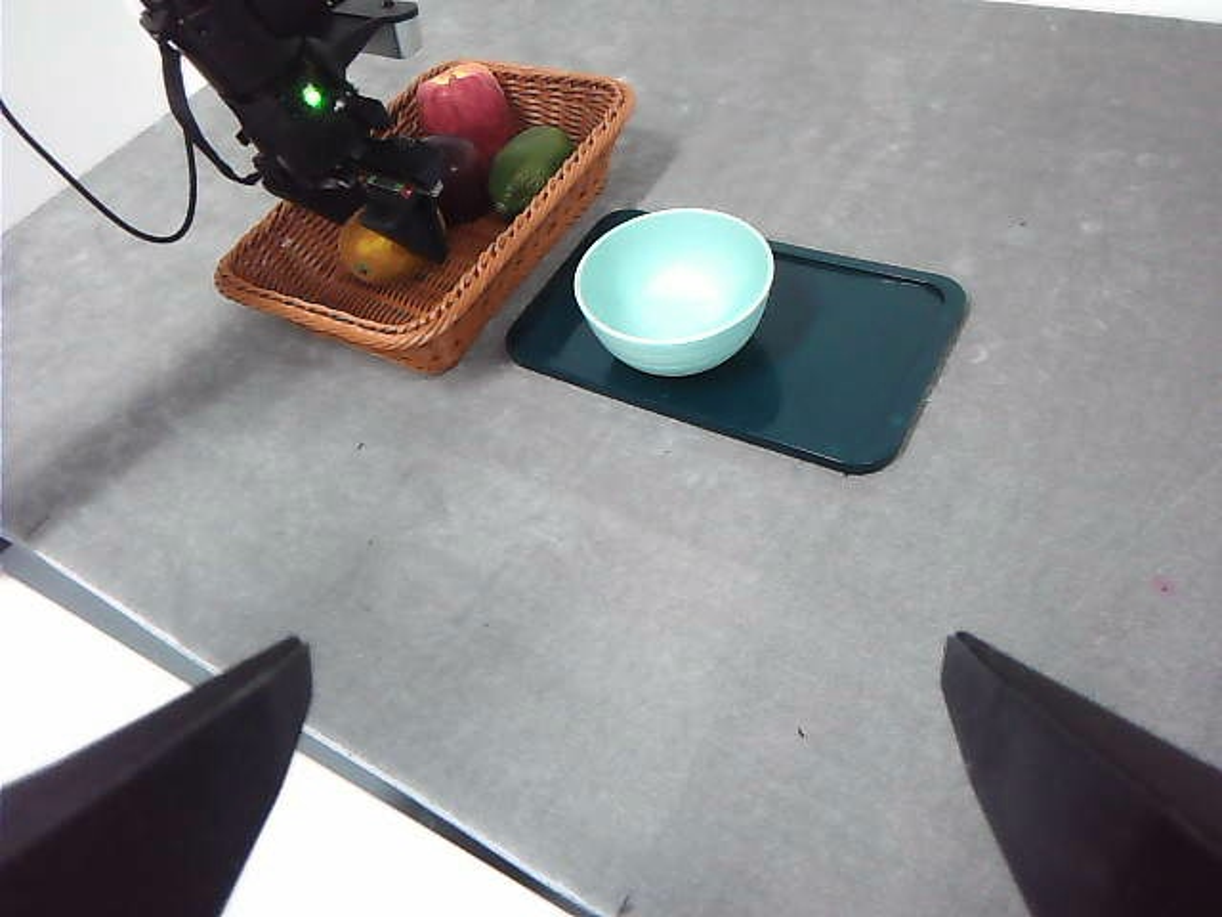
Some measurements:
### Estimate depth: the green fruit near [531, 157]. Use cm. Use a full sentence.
The estimated depth of the green fruit near [531, 157] from the camera is 61.7 centimeters.

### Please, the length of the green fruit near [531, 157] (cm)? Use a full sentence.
The longest side of the green fruit near [531, 157] is approximately 7.2 centimeters.

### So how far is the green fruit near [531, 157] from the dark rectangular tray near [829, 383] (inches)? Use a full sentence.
The segment joining the green fruit near [531, 157] and the dark rectangular tray near [829, 383] has a length of 10.7 inches.

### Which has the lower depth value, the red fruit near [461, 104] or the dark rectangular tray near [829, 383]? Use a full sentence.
Measured from the camera, the closer of the red fruit near [461, 104] and the dark rectangular tray near [829, 383] is the dark rectangular tray.

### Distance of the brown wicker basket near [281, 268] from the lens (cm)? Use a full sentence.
Seen from the camera, the brown wicker basket near [281, 268] lies at a depth of 61.8 centimeters.

